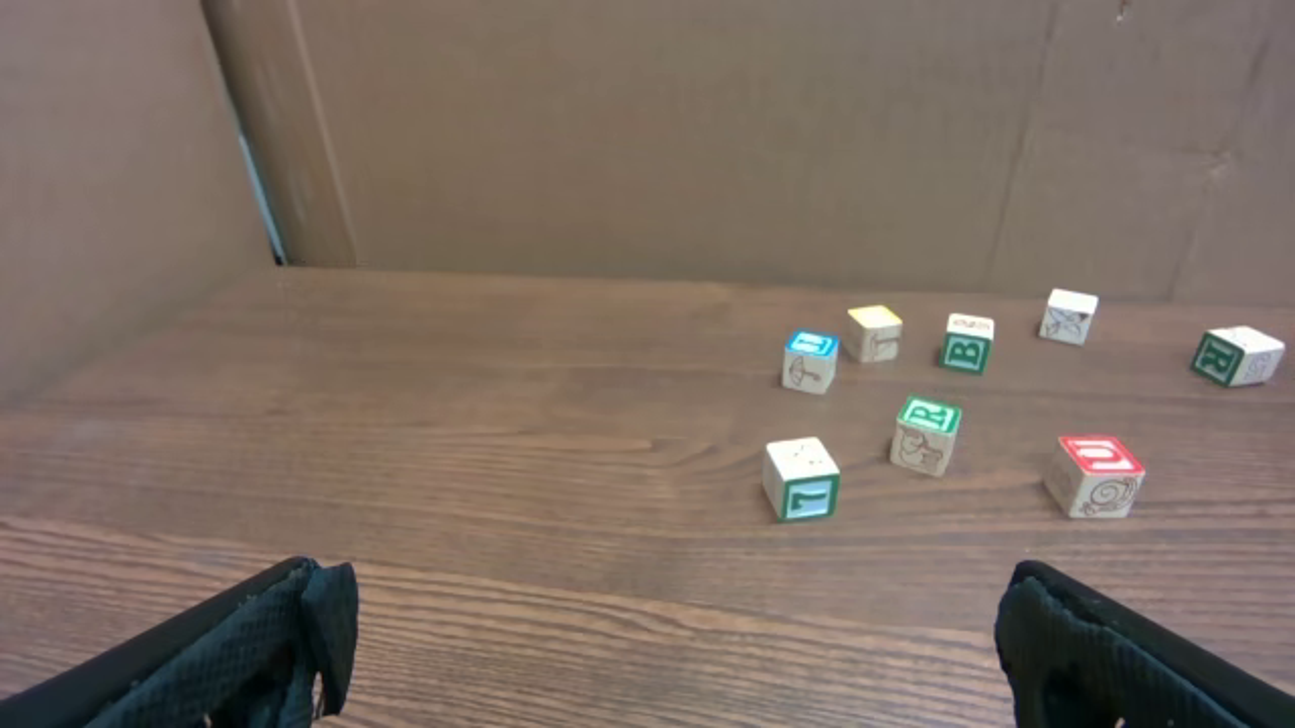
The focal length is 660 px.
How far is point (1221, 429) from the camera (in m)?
0.401
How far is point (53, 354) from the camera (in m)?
0.532
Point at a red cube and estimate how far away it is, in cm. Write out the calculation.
Pixel: (1095, 476)
Opposite edges: (1093, 435), (1093, 518)
Size in pixels = 518 - 435 = 83 px
True size ≈ 4.3 cm
Distance from the camera = focal length × true size / size in pixels = 660 × 4.3 / 83 = 34.2 cm
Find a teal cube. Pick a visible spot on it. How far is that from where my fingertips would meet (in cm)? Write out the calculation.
Where the fingertips would meet: pixel (641, 597), depth ≈ 9.5 cm
Teal cube: pixel (929, 437), depth ≈ 36.2 cm
Ahead = object depth - fingertip depth = 36.2 - 9.5 = 26.7 cm
Right of the fingertips ≈ 15.7 cm
Down from the fingertips ≈ 0.6 cm
Straight-line distance = √(ahead² + right² + down²) = √(26.7² + 15.7² + 0.6²) = 31.0 cm
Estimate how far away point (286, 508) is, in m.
0.367
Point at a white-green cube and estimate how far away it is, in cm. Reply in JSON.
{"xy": [802, 480], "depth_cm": 33.3}
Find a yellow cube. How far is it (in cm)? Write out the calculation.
Pixel: (873, 332)
Opposite edges: (875, 306), (875, 362)
Size in pixels = 362 - 306 = 56 px
True size ≈ 4.2 cm
Distance from the camera = focal length × true size / size in pixels = 660 × 4.2 / 56 = 49.5 cm
